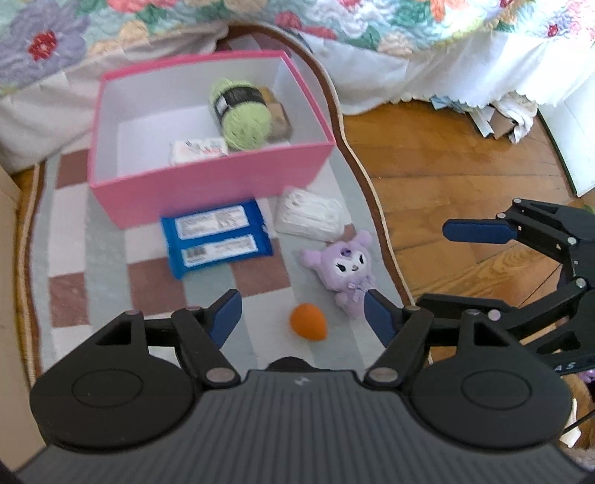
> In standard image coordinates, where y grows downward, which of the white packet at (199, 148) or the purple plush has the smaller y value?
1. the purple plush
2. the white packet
2.
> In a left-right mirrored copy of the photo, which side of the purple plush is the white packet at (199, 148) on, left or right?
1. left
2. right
2.
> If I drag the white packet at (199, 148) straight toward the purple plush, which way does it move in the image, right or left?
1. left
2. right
2.
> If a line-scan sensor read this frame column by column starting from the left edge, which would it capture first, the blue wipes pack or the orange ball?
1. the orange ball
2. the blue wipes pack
2.
